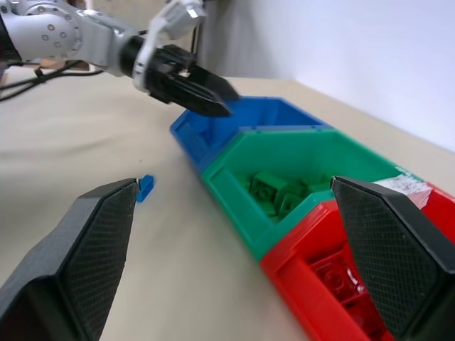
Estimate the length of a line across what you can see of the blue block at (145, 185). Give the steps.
Actual span ≈ 2.7 cm
Endpoints: (144, 199), (147, 175)
Apparent span = √((147 − 144)² + (199 − 175)²) = 24 px
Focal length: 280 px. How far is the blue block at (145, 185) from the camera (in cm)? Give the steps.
Distance = focal length × actual span / apparent span = 280 × 2.7 / 24 = 31.5 cm
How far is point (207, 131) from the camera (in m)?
0.396
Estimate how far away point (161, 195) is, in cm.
30.8
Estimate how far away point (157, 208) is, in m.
0.288
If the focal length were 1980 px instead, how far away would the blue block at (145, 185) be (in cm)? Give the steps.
Distance = focal length × actual span / apparent span = 1980 × 2.7 / 24 = 222.8 cm
